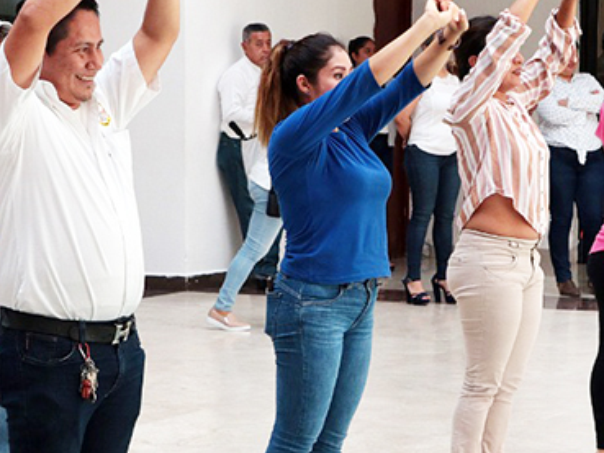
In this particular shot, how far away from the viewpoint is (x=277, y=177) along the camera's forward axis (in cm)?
488

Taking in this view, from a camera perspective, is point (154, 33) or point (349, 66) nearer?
point (154, 33)

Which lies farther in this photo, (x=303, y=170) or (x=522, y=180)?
(x=522, y=180)

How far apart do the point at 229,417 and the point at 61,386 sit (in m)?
4.02

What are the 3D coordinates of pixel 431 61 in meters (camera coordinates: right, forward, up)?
(0.31, 4.66, 0.40)

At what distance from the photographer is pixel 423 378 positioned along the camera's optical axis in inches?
354

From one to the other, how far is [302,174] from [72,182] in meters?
0.93

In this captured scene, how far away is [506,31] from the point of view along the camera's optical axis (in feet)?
17.3

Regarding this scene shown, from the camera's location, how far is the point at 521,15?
5.23 metres

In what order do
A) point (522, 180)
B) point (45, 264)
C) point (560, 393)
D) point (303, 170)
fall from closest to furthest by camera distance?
point (45, 264), point (303, 170), point (522, 180), point (560, 393)

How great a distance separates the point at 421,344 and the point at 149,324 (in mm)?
1750

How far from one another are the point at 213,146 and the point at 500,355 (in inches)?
294

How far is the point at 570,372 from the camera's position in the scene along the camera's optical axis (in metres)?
9.18

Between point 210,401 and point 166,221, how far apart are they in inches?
181

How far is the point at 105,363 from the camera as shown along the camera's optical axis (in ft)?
13.2

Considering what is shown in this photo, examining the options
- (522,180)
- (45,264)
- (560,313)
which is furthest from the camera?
(560,313)

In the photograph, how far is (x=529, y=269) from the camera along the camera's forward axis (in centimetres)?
574

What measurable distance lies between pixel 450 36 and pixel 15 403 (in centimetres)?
140

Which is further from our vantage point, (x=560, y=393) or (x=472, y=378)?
(x=560, y=393)

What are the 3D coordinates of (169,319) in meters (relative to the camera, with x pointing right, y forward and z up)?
(-0.77, 11.31, -0.55)

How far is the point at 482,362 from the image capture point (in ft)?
18.7

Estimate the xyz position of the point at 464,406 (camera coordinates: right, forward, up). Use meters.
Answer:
(0.48, 5.73, -0.54)

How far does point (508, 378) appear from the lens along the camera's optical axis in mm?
5871
